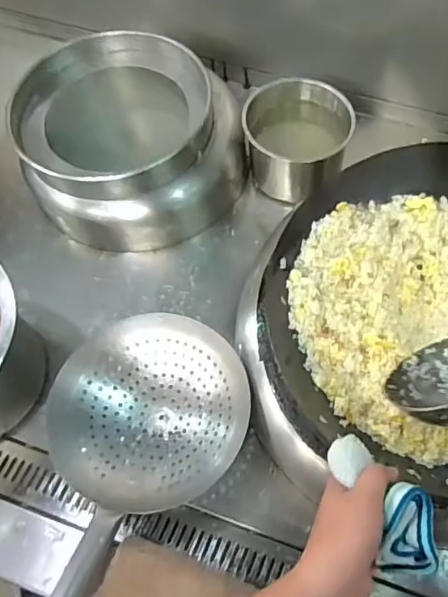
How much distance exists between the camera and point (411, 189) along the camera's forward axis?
683mm

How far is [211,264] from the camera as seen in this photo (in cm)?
85.6

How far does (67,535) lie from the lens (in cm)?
65.4

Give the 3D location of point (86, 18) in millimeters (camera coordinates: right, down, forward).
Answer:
(-281, -598, 1250)

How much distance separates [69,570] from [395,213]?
0.572 m

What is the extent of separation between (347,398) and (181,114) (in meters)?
0.580

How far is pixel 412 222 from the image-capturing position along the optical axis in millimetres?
675

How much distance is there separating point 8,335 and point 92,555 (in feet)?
0.918

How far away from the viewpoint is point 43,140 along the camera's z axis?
0.916 meters

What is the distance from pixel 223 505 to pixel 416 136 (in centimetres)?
72.9

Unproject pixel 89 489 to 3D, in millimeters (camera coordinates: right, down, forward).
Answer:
(-159, 237, 667)

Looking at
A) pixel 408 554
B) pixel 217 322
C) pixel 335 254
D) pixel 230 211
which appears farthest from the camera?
pixel 230 211

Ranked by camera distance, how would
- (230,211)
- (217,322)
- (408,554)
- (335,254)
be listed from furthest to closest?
(230,211) > (217,322) > (335,254) > (408,554)

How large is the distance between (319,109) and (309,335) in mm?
433

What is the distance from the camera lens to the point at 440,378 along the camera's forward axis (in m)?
0.523

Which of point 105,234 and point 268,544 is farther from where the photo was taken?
point 105,234

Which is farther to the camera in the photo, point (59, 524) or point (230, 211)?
point (230, 211)

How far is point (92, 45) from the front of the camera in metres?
0.916

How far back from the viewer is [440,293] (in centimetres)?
67.2

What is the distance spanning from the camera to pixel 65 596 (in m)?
0.575

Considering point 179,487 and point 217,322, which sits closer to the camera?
point 179,487

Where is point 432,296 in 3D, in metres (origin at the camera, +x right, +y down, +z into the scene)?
(0.277, -0.001, 0.673)

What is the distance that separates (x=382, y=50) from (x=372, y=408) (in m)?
0.698
